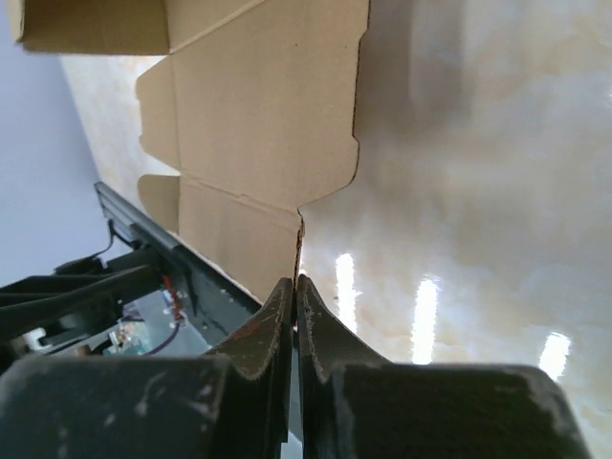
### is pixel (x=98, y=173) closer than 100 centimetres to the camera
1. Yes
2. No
1

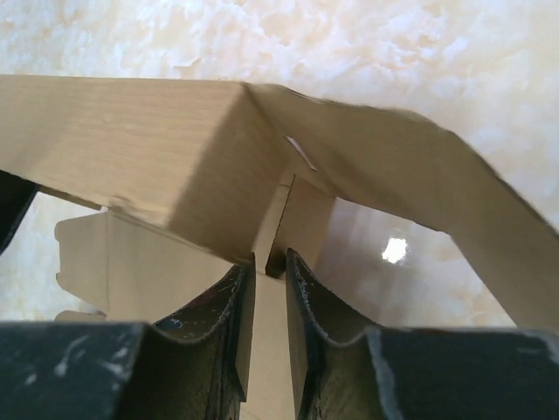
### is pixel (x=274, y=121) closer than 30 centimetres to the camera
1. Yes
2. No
1

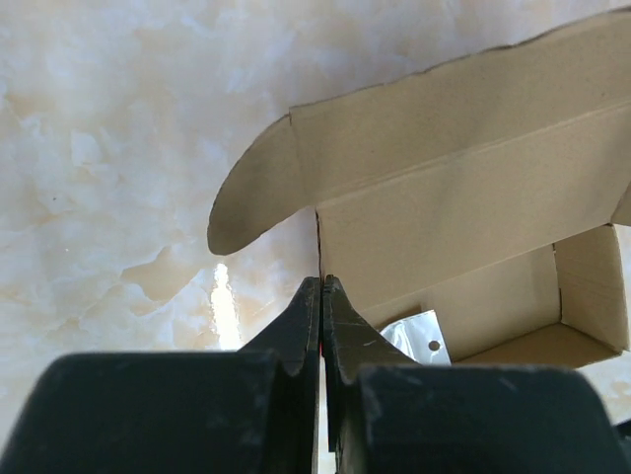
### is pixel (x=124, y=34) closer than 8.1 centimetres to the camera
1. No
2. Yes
1

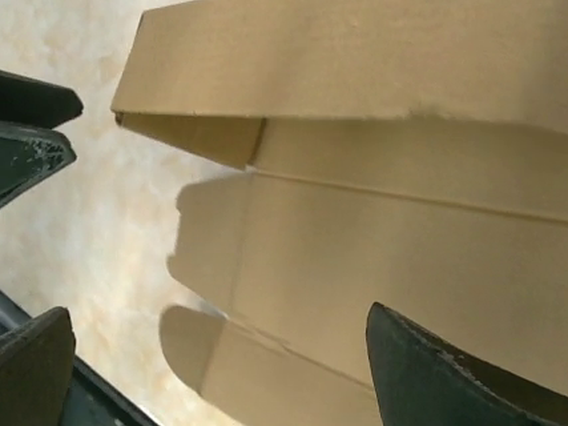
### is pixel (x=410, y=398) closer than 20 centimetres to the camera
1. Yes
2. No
1

